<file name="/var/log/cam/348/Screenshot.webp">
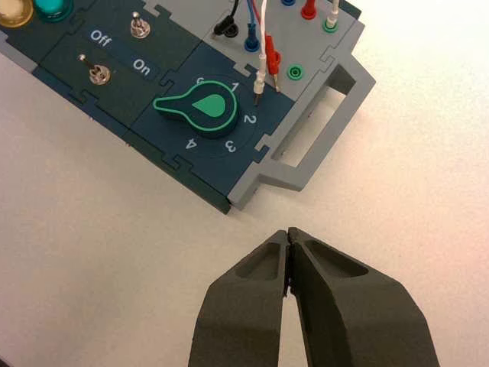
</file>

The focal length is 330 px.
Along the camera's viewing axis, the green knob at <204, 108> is 0.254 metres out.
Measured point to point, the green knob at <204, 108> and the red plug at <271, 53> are 0.075 metres apart.
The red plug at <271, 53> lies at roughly 0.269 metres from the camera.
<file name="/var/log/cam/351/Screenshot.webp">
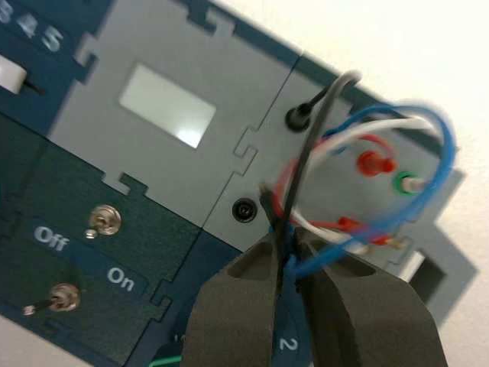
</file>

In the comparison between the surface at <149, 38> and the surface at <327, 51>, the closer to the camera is the surface at <149, 38>.
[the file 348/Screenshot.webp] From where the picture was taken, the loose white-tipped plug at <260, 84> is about 0.253 metres away.
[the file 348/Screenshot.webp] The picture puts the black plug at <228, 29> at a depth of 0.284 metres.
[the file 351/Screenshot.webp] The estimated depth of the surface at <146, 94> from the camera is 0.181 metres.
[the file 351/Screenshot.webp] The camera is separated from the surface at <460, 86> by 0.241 metres.
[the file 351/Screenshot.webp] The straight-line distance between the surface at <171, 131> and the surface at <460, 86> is 0.223 metres.
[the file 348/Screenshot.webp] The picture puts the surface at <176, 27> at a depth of 0.291 metres.
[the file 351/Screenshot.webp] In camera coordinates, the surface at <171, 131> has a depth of 0.181 metres.
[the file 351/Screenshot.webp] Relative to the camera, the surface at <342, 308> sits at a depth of 0.075 metres.
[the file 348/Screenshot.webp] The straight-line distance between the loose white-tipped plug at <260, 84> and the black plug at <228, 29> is 0.071 metres.
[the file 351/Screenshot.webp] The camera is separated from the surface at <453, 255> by 0.172 metres.
